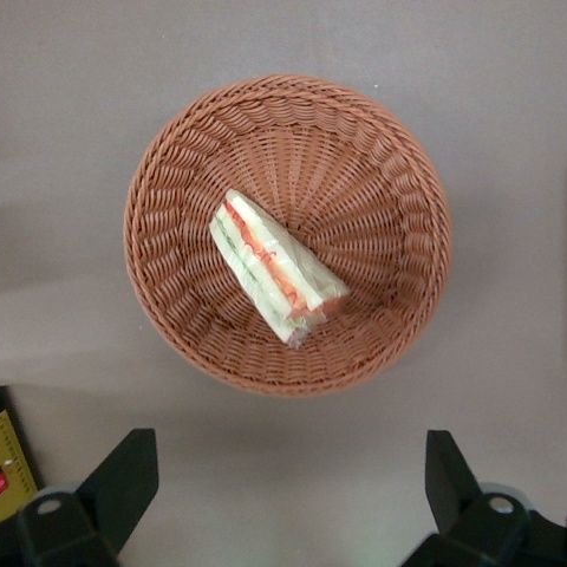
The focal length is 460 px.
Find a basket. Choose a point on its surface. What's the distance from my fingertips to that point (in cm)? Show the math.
Where the fingertips would meet: pixel (295, 436), depth ≈ 16.3 cm
Basket: pixel (174, 226), depth ≈ 44.3 cm
Ahead = object depth − fingertip depth = 44.3 − 16.3 = 28.0 cm
Right of the fingertips ≈ -13.8 cm
Down from the fingertips ≈ -11.4 cm
Distance = √(ahead² + right² + down²) = √(28.0² + (-13.8)² + (-11.4)²) = 33.2 cm
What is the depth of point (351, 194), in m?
0.43
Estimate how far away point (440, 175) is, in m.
0.44
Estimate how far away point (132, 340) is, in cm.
49.9
